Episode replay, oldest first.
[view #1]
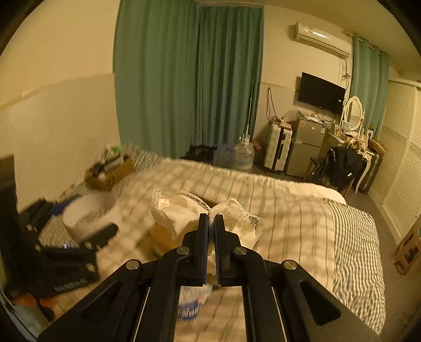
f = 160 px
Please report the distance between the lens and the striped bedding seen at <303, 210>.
477 mm

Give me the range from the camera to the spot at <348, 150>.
1057 mm

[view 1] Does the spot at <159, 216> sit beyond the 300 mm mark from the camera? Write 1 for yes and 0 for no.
0

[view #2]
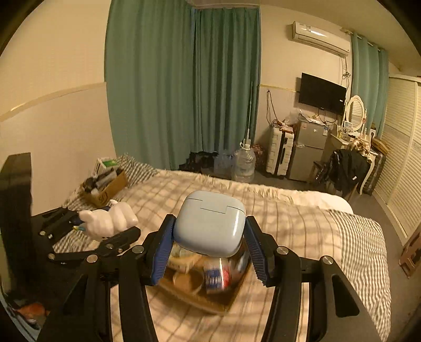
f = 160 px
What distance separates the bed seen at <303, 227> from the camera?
429 mm

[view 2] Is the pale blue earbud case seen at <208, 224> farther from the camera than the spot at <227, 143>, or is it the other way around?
the spot at <227, 143>

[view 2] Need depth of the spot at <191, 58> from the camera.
1853 mm

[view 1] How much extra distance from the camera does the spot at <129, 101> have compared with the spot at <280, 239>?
573 mm

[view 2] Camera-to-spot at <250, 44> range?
1632 mm

